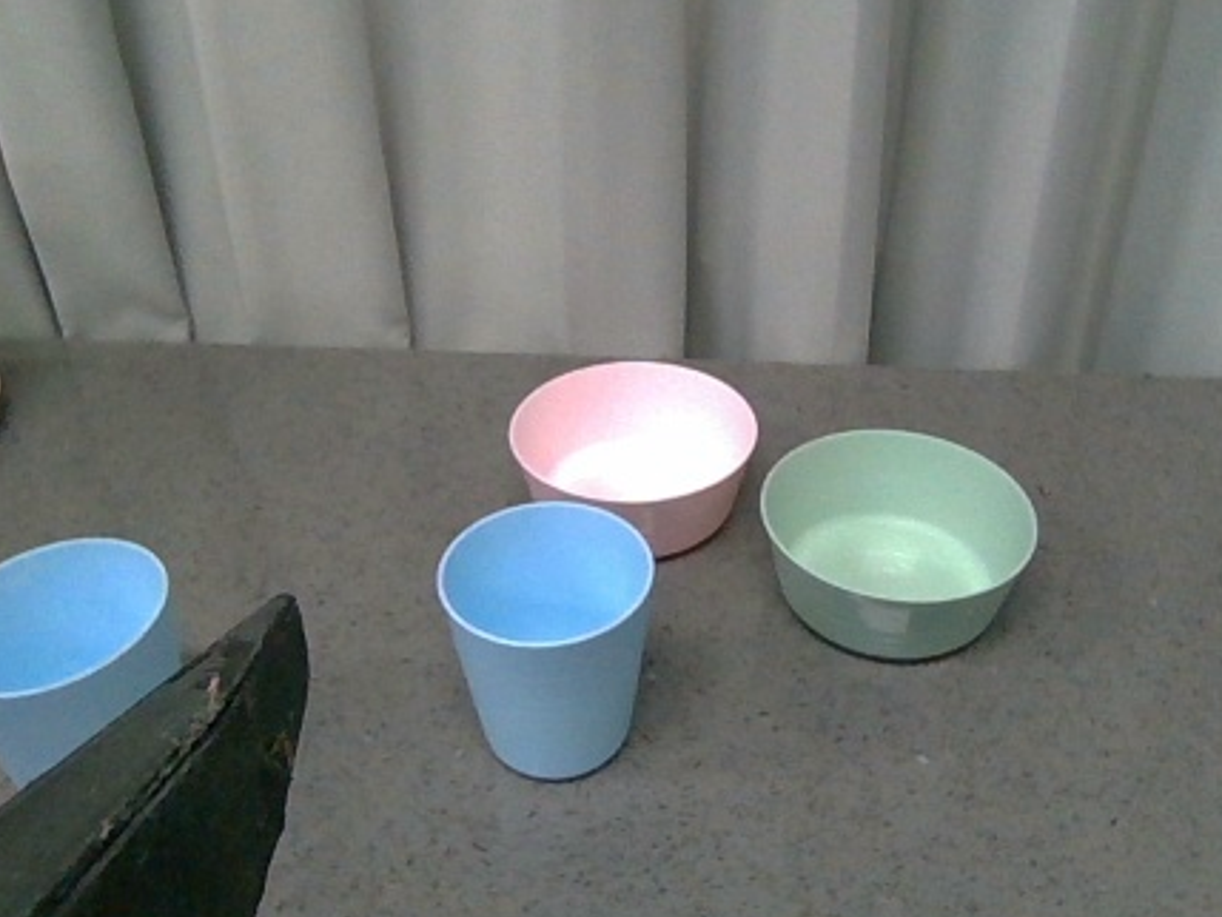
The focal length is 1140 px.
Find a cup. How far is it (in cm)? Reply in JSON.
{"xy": [545, 585], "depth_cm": 45.0}
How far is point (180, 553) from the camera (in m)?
0.544
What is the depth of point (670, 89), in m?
0.627
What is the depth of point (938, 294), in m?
0.707
